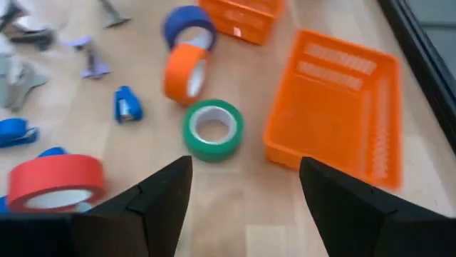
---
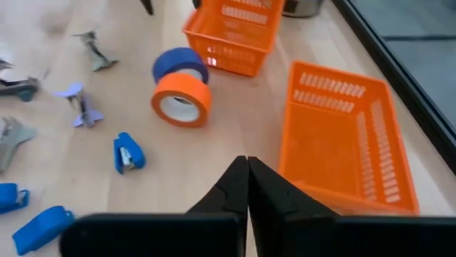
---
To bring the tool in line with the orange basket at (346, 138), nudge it right.
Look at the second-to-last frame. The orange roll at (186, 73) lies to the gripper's left.
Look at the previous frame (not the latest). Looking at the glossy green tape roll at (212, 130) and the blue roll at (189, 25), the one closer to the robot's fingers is the glossy green tape roll.
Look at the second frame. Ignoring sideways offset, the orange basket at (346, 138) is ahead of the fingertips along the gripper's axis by 6.4 in.
